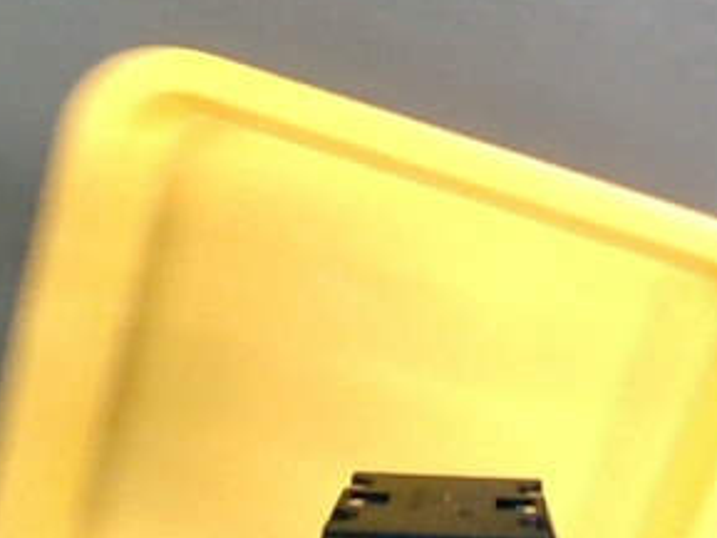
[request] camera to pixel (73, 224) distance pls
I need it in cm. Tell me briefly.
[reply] From where the picture was taken, pixel (73, 224) is about 33.4 cm away.
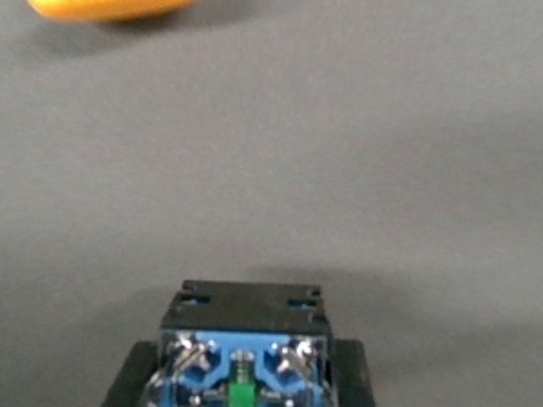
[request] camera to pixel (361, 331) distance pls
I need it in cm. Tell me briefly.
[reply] From where the picture was taken, pixel (361, 331) is about 19.5 cm away.
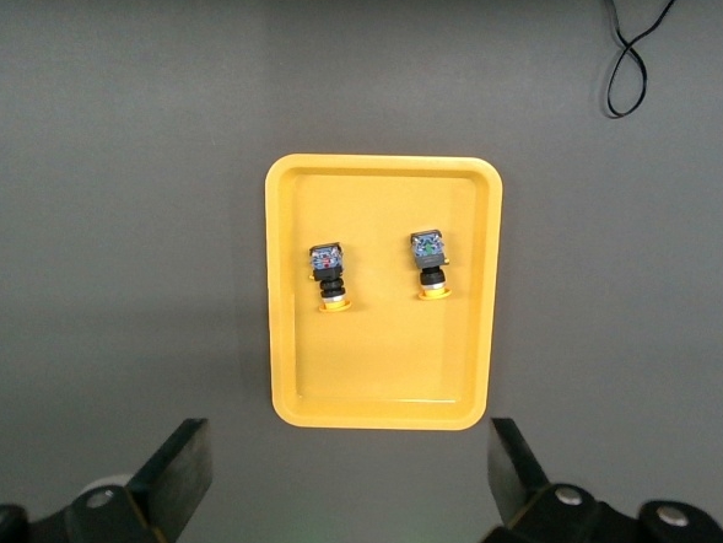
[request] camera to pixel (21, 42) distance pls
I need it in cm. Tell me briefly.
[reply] From where the picture was taken, pixel (21, 42) is about 53.9 cm away.
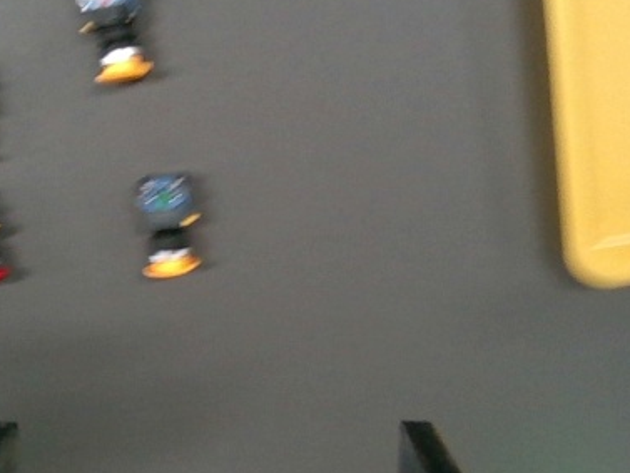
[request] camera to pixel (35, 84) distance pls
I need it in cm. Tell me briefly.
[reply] From where the picture was taken, pixel (35, 84) is about 48.3 cm away.
